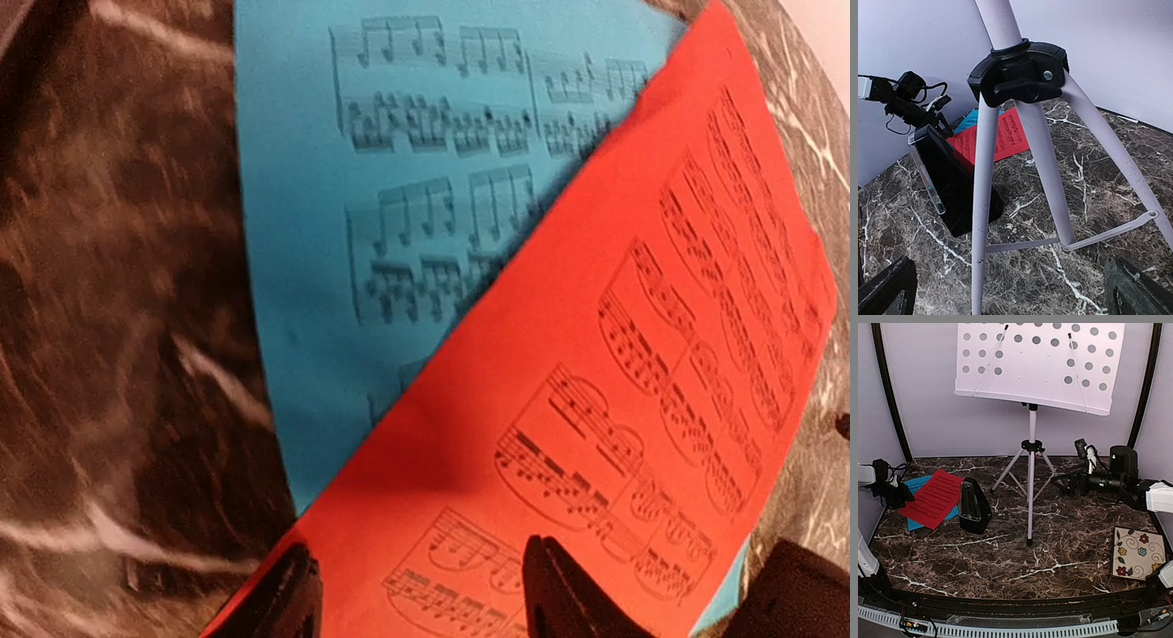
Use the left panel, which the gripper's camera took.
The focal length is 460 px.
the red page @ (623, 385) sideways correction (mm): right 58
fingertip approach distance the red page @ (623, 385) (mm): 42
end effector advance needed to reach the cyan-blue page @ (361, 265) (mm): 27
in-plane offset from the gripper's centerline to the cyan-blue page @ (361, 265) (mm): left 14 / up 60
